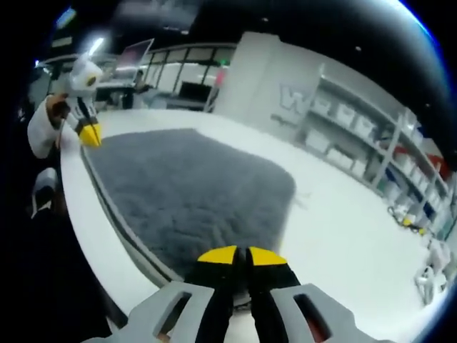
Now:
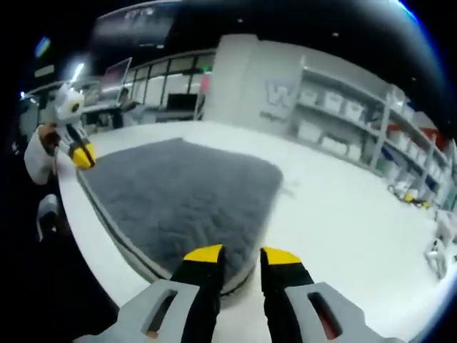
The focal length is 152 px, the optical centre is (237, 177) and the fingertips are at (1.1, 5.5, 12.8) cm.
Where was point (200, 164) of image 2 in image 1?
[211, 160]
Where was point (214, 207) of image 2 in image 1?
[230, 210]
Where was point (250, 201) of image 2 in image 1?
[263, 207]
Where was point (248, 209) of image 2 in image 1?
[262, 215]
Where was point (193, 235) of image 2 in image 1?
[210, 239]
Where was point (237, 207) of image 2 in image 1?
[252, 213]
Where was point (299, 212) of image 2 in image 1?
[309, 225]
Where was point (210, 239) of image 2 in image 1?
[227, 243]
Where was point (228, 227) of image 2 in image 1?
[245, 234]
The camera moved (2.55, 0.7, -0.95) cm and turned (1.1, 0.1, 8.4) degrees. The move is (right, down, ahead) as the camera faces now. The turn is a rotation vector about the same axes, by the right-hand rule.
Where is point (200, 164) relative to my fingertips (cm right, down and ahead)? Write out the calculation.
Match in image 1: (211, 160)
Lens distortion: small
With the camera's turn undone = (211, 160) rotated by (-1.1, -0.1, -8.4) degrees = (209, 167)
Disparity in x = 209 - 200 = 9 px, too small to triangulate
Depth: about 31.1 cm
Right of the camera: about -7.8 cm
Down from the camera: about -2.8 cm
Offset = (right, down, depth) - fingertips = (-7.8, -2.8, 31.1) - (1.1, 5.5, 12.8) = (-8.9, -8.3, 18.3) cm
Would the fingertips close on that exact spot? no
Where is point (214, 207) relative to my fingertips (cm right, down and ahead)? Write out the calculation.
Match in image 1: (230, 210)
Lens distortion: small
With the camera's turn undone = (230, 210) rotated by (-1.1, -0.1, -8.4) degrees = (235, 214)
Disparity in x = 235 - 214 = 21 px
Pixels from centre = 235 - 237 = -2 px
Depth = (focal length * move right - pixels from centre * move ahead) / disparity = (152 * 2.55 - (-2) * (-0.95)) / 21 = (387.6 - 1.9) / 21 = 385.7 / 21 = 18.4 cm
Right of the camera = (x - centre x) * depth / focal length = (214 - 237) * 18.4 / 152 = -2.8 cm
Down from the camera = (y - centre y) * depth / focal length = (207 - 177) * 18.4 / 152 = 3.6 cm
Offset = (right, down, depth) - fingertips = (-2.8, 3.6, 18.4) - (1.1, 5.5, 12.8) = (-3.9, -1.9, 5.6) cm
Would the fingertips close on that exact spot? no
